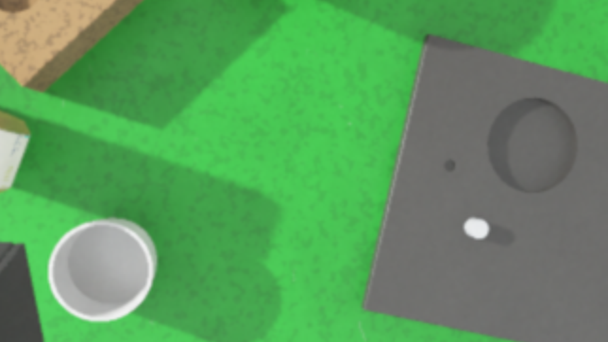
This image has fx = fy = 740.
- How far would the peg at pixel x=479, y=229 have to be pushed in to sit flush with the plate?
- Approximately 1.0 cm.
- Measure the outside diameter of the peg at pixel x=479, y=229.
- Approximately 1.0 cm.
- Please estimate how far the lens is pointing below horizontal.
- Approximately 84°.
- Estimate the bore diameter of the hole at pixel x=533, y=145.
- Approximately 5.3 cm.
